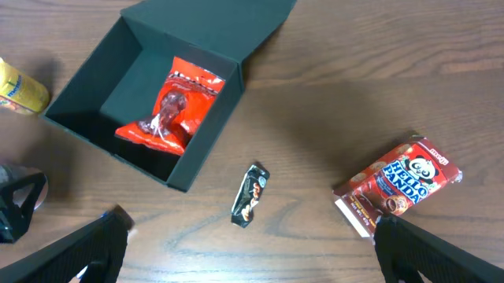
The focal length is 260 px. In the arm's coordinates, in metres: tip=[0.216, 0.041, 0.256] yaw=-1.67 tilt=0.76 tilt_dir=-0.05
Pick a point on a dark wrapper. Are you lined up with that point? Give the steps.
Dark wrapper: at (256, 177)
Where the gripper would land if it went straight down: (259, 230)
Offset right in the picture ≈ -0.004 m
Offset up in the picture ≈ 0.069 m
Picture right, in the arm's axes = (cos(yaw), sin(yaw)) = (cos(-1.67), sin(-1.67)) = (-0.099, -0.995)
Picture up, in the arm's axes = (-sin(yaw), cos(yaw)) = (0.995, -0.099)
Move = offset right × picture right + offset up × picture up = -0.004 × (-0.099, -0.995) + 0.069 × (0.995, -0.099) = (0.069, -0.003) m
Target = tip + move = (0.216, 0.041) + (0.069, -0.003) = (0.285, 0.038) m
Distance to move = √(0.069² + (-0.003)²) = 0.069 m
Lined up (within 0.02 m)? 0.069 ≥ 0.02, so no
